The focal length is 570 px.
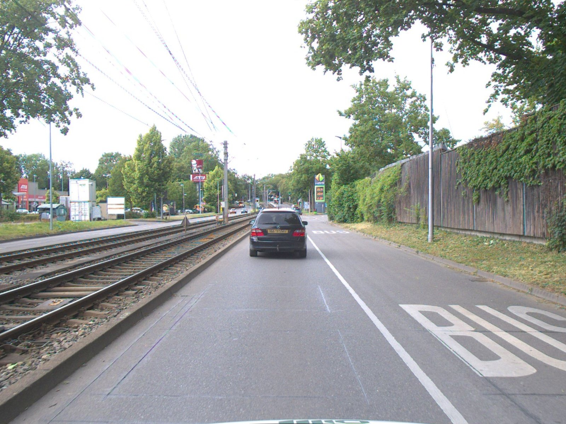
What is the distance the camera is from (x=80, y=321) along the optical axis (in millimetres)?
7441

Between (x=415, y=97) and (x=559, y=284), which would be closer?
(x=559, y=284)

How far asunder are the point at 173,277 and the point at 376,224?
2588 cm

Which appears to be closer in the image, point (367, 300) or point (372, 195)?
point (367, 300)

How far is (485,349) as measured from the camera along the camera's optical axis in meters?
6.18

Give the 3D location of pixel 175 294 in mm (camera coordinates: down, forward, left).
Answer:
(1364, 9893, 1850)

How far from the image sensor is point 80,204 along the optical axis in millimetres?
76040

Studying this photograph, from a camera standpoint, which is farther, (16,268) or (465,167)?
(465,167)

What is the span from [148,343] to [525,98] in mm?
14002

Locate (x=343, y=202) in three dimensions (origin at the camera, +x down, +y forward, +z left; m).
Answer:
(-0.77, 49.63, -5.29)

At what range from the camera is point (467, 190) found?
19.8 meters

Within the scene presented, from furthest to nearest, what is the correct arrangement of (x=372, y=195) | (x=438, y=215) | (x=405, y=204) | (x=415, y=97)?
(x=415, y=97) > (x=372, y=195) > (x=405, y=204) > (x=438, y=215)

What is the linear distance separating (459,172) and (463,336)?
14735mm

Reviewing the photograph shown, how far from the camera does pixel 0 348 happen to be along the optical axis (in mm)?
5787

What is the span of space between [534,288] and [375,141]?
122 ft

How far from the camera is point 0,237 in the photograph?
3228 cm

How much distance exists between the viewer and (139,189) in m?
73.7

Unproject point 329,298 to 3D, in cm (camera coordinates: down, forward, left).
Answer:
(141, 980, -80)

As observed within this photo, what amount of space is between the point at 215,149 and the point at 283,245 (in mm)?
38351

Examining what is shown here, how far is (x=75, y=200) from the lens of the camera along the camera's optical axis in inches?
2989

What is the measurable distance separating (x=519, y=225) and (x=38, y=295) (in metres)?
12.1

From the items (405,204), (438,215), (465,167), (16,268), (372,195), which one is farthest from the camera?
(372,195)

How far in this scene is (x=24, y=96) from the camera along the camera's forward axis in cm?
3216
